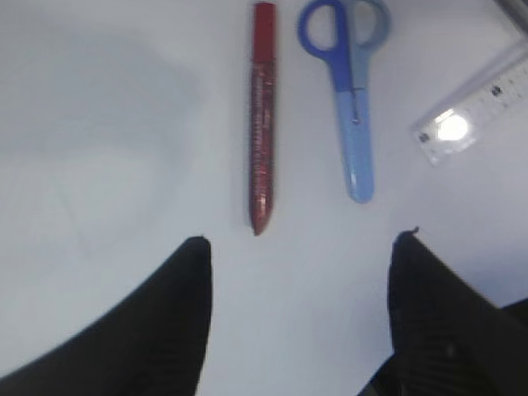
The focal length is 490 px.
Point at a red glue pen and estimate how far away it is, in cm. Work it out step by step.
Location: (263, 117)
Edge pixels: (260, 234), (265, 2)
Apparent size = sqrt((265 - 260)^2 + (234 - 2)^2) = 232 px
Real size: about 12.9 cm
Distance from the camera = focal length * real size / apparent size = 490 * 12.9 / 232 = 27.2 cm
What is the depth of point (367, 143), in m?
0.288
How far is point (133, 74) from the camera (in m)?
0.272
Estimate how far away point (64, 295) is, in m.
0.277
